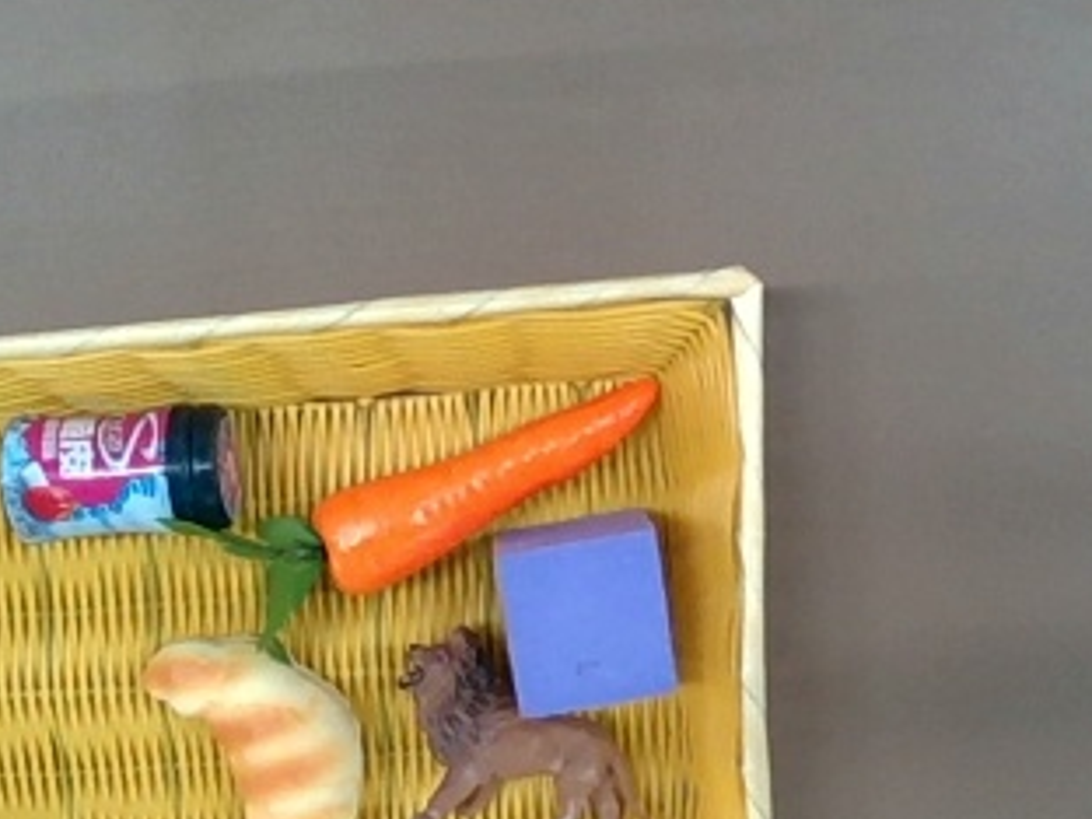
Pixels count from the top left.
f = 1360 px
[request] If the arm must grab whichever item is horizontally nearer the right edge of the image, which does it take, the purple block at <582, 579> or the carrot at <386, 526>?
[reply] the purple block
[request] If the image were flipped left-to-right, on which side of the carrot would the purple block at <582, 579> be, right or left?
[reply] left
